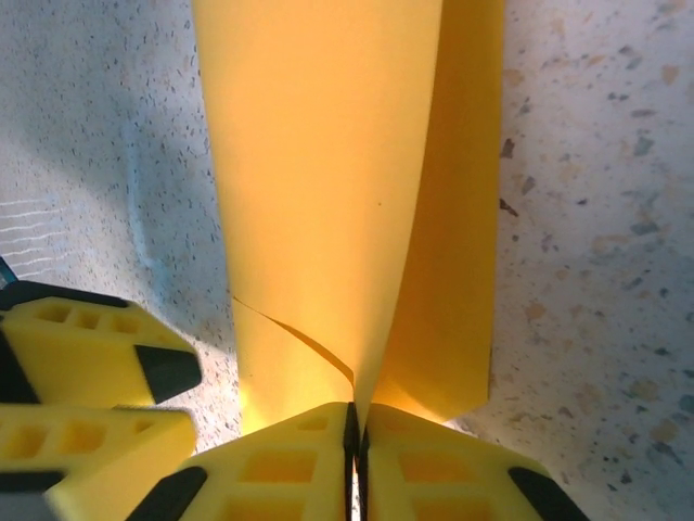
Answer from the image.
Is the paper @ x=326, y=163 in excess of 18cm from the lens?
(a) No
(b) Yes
a
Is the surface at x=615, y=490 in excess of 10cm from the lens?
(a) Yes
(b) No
b
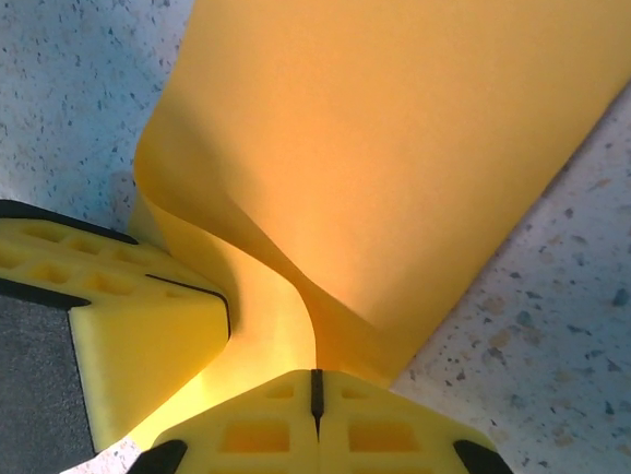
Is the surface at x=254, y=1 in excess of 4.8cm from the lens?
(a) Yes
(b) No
a
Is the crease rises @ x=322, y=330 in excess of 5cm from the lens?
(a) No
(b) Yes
b
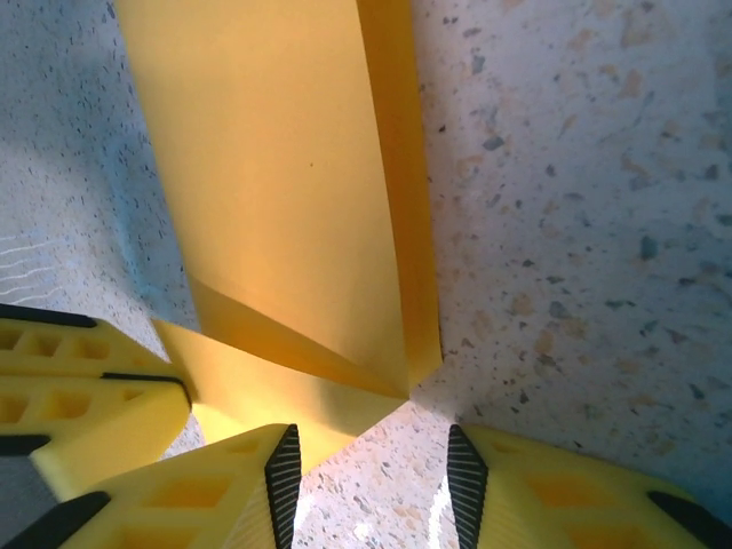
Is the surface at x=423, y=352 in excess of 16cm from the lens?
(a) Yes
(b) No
b
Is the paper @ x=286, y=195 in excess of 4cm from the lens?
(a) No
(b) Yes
b
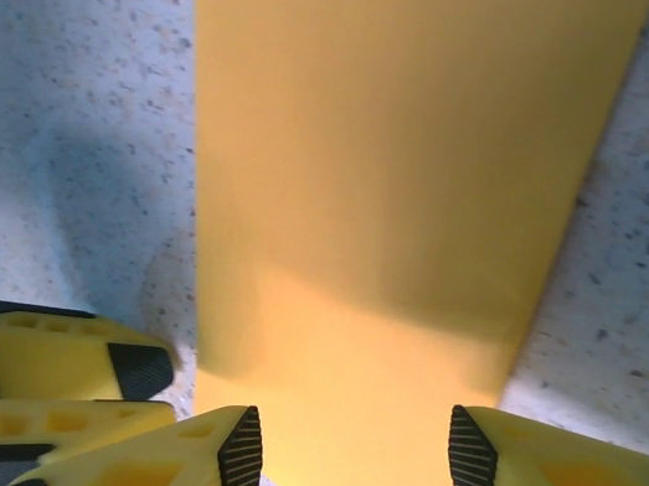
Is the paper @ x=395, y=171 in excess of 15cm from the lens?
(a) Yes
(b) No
b
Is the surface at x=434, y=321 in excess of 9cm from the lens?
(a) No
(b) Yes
b
